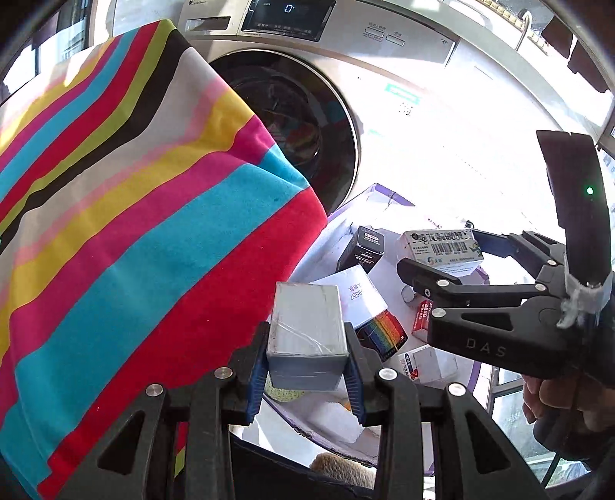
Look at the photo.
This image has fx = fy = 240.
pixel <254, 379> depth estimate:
77 millimetres
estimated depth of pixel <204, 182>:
199 millimetres
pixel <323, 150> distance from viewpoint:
456 millimetres
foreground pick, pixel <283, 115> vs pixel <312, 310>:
pixel <312, 310>
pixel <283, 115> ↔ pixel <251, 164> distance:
300 millimetres
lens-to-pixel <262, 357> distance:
92 millimetres
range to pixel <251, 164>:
227 millimetres
